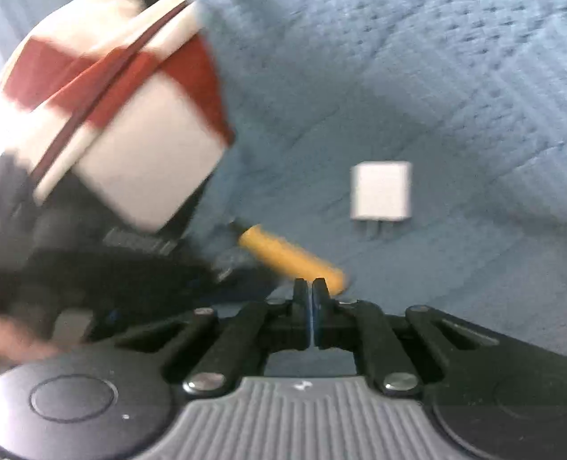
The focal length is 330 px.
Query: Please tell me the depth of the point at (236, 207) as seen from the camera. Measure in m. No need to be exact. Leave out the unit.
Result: 0.31
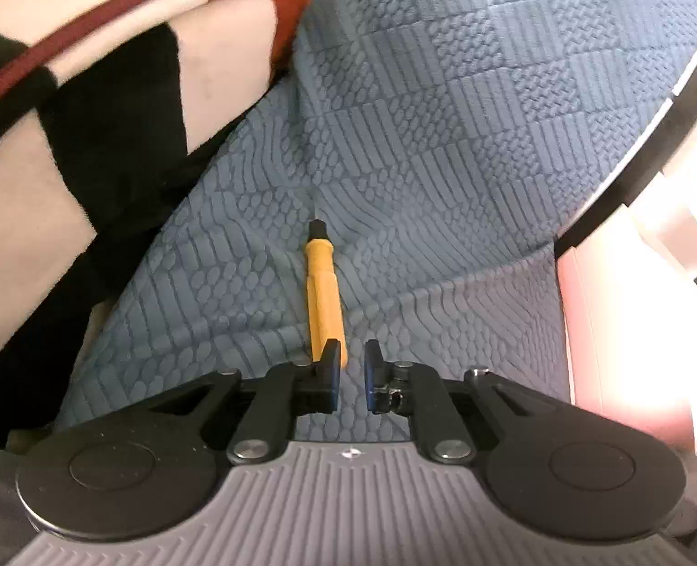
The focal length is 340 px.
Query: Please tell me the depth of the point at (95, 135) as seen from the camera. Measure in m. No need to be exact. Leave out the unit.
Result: 0.14
